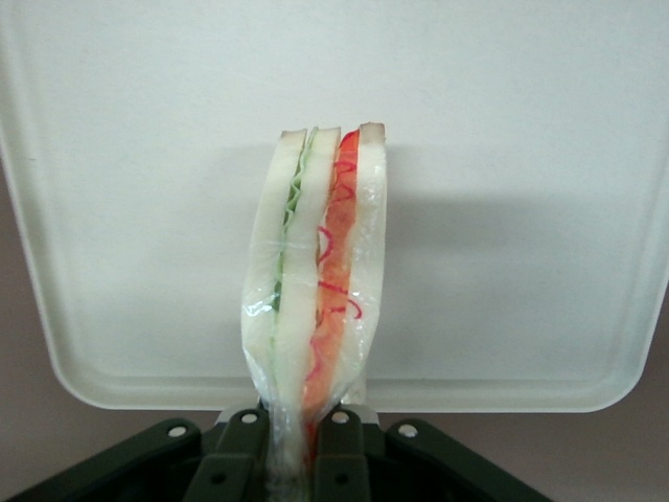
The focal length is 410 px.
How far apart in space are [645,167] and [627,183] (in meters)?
0.012

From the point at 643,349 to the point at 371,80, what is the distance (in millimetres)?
238

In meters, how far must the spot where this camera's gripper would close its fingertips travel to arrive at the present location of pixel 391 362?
0.114

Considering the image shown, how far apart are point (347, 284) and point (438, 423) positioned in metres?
0.190

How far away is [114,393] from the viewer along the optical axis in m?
0.273

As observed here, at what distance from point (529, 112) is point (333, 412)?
0.189 m

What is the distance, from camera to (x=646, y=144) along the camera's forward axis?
22.2 cm

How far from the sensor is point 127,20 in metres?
0.206

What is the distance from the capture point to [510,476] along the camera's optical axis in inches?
3.64

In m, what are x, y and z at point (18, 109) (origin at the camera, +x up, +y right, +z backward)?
(0.080, -0.173, -0.219)

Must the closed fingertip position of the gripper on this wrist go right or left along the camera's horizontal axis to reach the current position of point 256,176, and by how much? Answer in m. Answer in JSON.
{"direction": "left", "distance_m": 0.034}

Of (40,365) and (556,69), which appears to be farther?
(40,365)

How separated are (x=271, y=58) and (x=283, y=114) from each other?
0.094ft

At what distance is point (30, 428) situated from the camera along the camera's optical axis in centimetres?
28.7

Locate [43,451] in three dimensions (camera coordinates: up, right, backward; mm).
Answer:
(-142, -214, -293)

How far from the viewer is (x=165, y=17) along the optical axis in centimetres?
20.5

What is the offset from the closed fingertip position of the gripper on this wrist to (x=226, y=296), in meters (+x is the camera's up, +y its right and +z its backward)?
(0.027, -0.057, -0.090)

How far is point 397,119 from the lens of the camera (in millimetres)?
218

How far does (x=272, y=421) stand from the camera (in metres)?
0.120

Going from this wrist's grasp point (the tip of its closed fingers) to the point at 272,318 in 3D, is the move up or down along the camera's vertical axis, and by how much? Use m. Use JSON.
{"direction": "up", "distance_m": 0.032}

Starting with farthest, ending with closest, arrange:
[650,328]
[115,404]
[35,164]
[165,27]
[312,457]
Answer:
[115,404], [650,328], [35,164], [165,27], [312,457]

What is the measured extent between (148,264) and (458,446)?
8.25 inches

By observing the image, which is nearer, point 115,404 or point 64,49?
point 64,49

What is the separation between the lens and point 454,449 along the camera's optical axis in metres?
0.102

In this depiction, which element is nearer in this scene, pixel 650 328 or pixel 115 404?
pixel 650 328

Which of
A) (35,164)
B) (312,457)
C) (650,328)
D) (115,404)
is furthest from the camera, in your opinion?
(115,404)

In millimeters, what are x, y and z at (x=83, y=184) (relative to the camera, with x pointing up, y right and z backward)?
(41, -147, -232)
